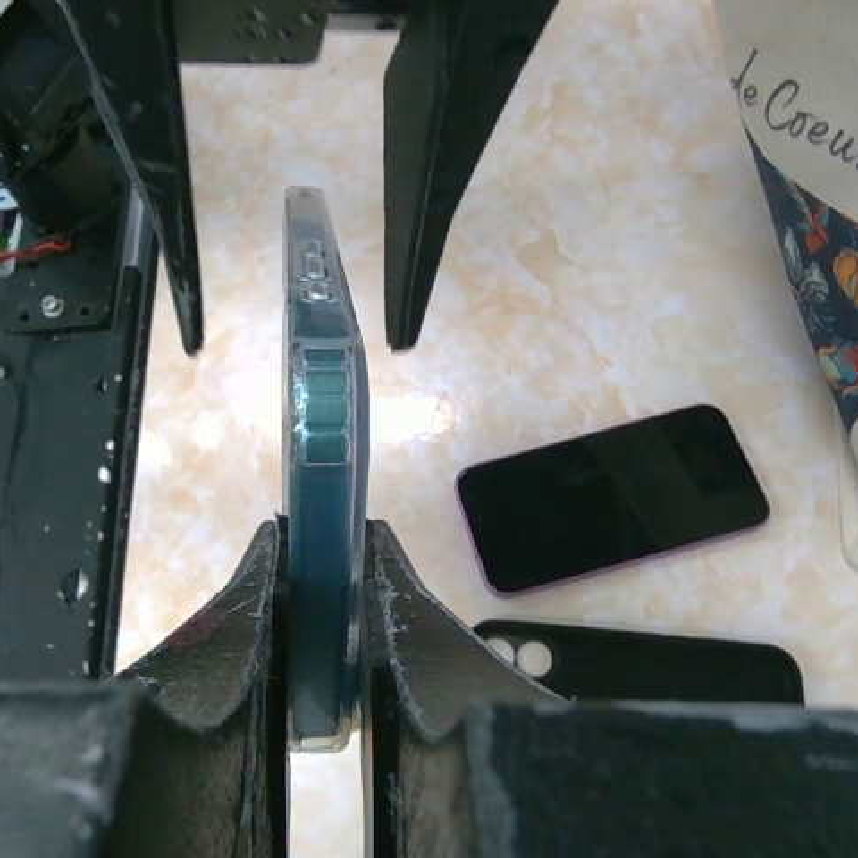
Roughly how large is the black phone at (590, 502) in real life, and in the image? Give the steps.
True size ≈ 14.4 cm
Edges: (473, 535), (746, 459)
Size in pixels = √((746 - 473)² + (535 - 459)²) = 283 px
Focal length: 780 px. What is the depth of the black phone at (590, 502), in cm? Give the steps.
Distance = focal length × true size / size in pixels = 780 × 14.4 / 283 = 39.7 cm
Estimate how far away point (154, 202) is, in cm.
17.0
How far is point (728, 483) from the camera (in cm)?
38.7
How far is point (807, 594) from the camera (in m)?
0.368
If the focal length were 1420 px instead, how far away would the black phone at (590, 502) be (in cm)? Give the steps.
Distance = focal length × true size / size in pixels = 1420 × 14.4 / 283 = 72.3 cm
